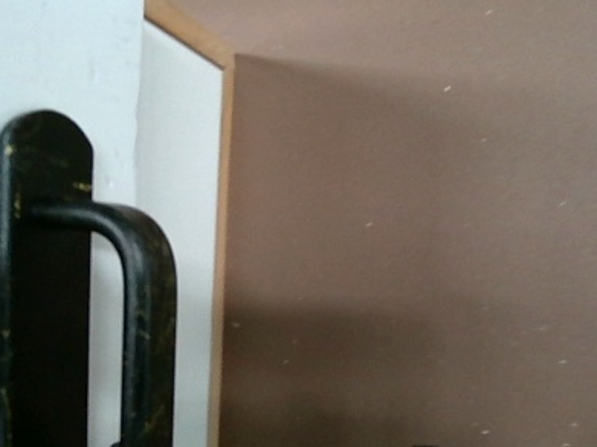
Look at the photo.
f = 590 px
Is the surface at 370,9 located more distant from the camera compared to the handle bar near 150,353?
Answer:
Yes.
